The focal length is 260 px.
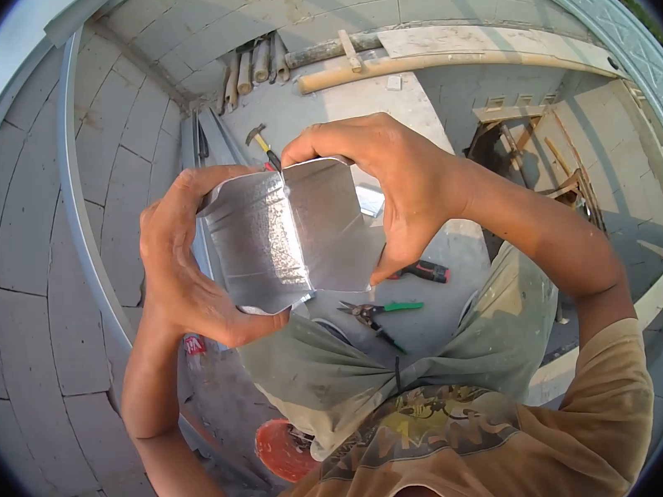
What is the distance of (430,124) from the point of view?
763mm

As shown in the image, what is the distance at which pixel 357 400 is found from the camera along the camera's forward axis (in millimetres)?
361

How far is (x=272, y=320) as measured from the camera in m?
0.152

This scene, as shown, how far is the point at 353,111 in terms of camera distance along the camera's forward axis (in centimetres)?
80.8

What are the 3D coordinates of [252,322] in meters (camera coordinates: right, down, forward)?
(-0.049, 0.046, 0.148)

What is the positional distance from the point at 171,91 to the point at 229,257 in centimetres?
130.4

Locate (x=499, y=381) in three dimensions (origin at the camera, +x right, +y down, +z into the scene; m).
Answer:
(0.259, 0.209, 0.293)

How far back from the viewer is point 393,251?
6.36 inches

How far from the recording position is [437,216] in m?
0.153

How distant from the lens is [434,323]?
641mm

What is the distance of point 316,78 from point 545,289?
990 mm

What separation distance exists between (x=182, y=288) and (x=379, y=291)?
2.070 ft

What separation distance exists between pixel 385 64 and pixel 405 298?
0.851 m

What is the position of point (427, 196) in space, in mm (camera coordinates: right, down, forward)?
(56, -30, 139)

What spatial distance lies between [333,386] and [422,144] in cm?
35.2

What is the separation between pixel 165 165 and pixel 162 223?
1.091m

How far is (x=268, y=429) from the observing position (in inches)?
23.62

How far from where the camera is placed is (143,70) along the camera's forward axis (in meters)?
0.711
